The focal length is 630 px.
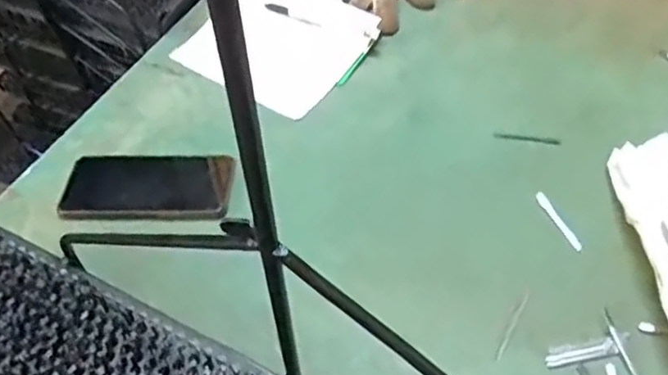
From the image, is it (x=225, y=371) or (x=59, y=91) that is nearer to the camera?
(x=225, y=371)

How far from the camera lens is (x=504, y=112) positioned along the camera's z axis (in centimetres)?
68.2

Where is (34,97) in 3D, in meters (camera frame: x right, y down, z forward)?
(-0.704, -0.213, 1.489)

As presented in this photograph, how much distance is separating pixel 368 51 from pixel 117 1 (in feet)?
2.09

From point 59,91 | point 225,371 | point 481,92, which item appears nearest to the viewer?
point 225,371

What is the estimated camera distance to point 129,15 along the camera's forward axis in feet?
3.91

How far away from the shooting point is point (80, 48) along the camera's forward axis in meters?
1.32

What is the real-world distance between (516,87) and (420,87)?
10.7cm

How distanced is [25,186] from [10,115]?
106.9 centimetres

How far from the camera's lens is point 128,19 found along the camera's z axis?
1202 mm

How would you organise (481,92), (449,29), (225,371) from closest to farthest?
(225,371) → (481,92) → (449,29)

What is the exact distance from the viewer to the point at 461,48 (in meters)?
0.74

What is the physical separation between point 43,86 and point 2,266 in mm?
1115

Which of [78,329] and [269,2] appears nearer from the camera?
[78,329]

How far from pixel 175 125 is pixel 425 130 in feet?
0.91

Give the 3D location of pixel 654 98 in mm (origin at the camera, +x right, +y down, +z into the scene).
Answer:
(350, -97, 682)

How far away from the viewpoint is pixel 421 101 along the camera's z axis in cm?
70.4

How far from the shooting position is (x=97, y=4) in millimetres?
1226

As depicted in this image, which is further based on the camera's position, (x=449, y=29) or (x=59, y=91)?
(x=59, y=91)

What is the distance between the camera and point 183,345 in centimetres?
43.8

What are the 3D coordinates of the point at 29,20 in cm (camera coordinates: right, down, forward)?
(-64.7, -35.7, 134.6)

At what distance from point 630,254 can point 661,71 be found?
273 millimetres

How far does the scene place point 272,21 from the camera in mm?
782
